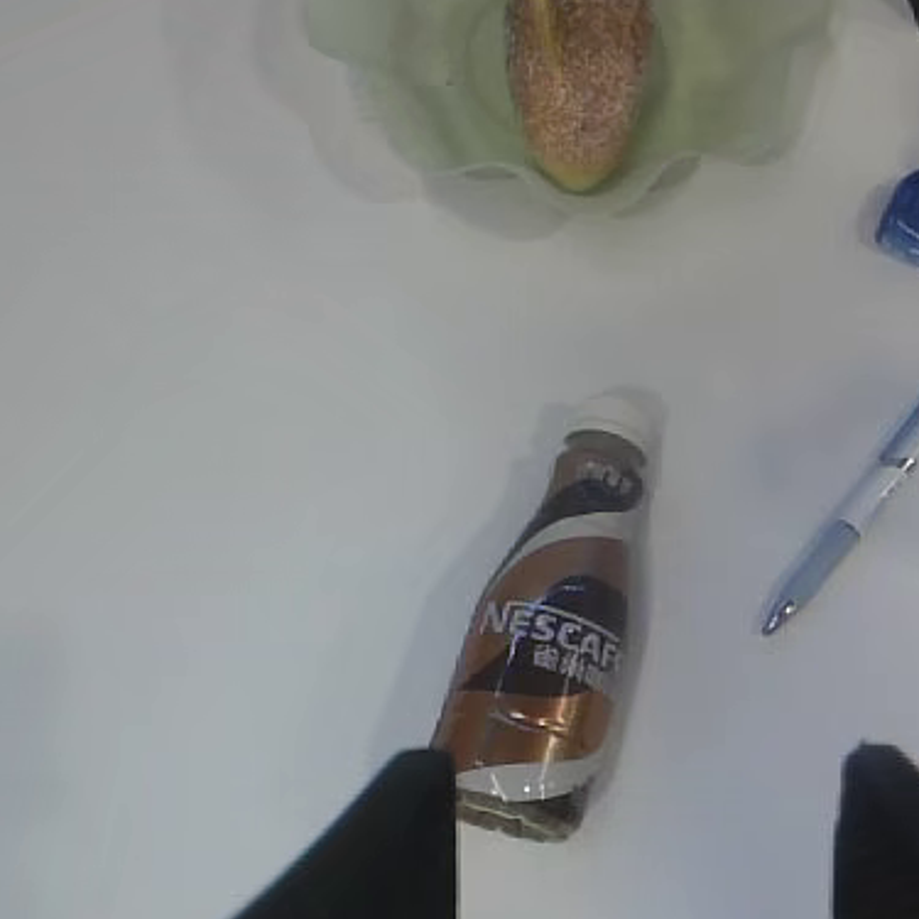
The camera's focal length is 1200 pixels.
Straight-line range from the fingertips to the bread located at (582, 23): 427 millimetres.
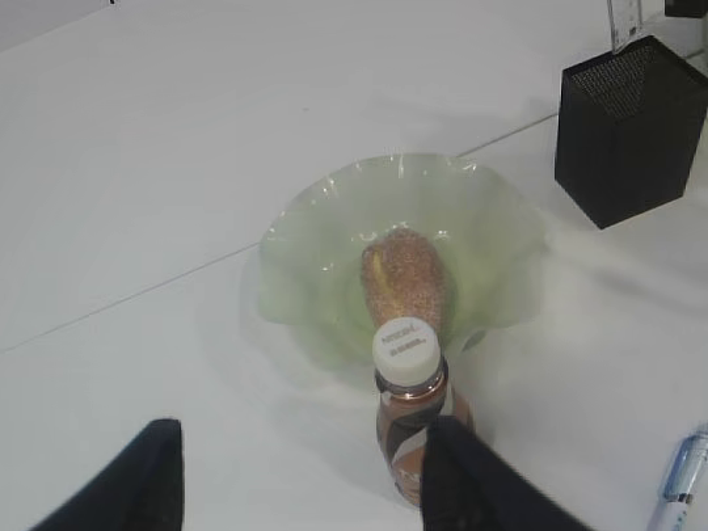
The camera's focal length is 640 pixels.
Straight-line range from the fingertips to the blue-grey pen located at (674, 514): 348 millimetres.
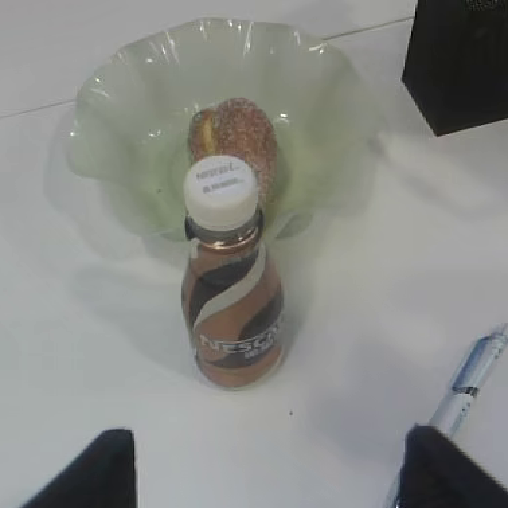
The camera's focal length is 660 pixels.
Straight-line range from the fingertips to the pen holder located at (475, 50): 415 millimetres.
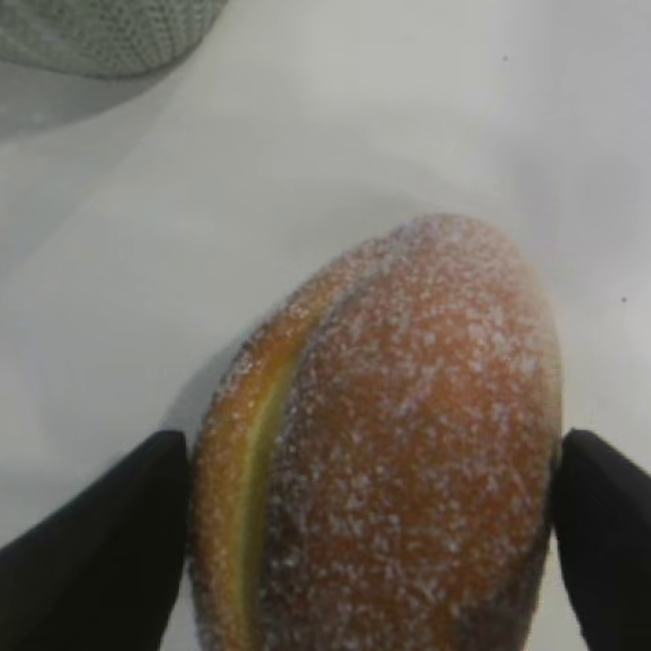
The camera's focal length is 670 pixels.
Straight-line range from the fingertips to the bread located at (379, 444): 26 millimetres.
